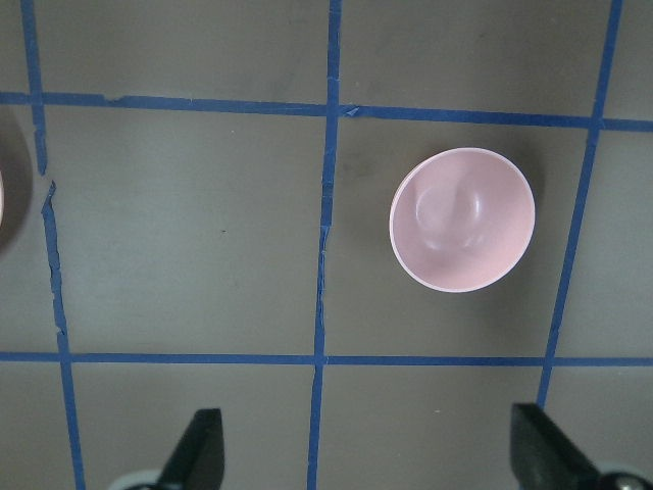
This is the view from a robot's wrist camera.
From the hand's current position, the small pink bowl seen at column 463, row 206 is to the right.
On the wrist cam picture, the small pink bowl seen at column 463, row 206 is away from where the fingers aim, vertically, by 0.065 metres up.
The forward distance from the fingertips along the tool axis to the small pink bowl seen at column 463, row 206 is 0.275 metres.
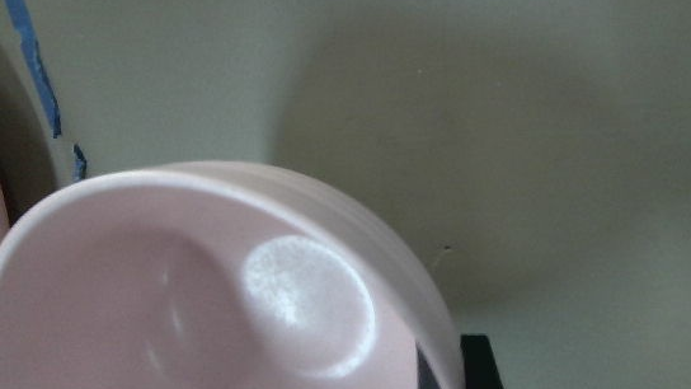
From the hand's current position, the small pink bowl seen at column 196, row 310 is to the left.
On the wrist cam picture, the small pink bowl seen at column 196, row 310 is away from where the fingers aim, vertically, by 0.009 metres up.
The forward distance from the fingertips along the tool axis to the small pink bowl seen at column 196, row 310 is 0.022 metres.
